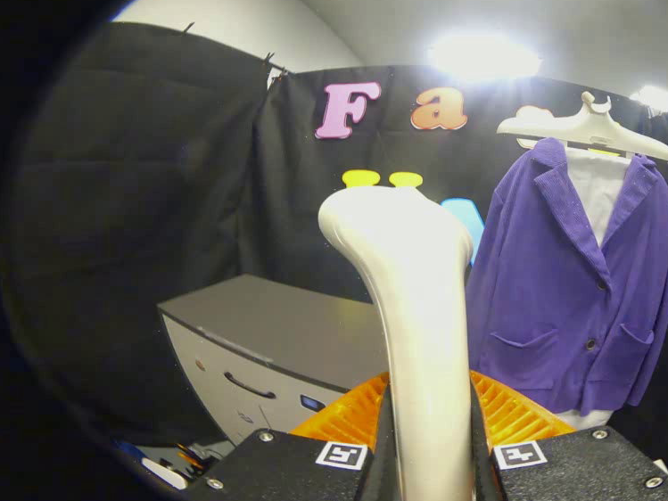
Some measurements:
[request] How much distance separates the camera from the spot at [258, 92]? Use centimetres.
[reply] The spot at [258, 92] sits about 117cm away.
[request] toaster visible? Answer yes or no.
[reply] No.
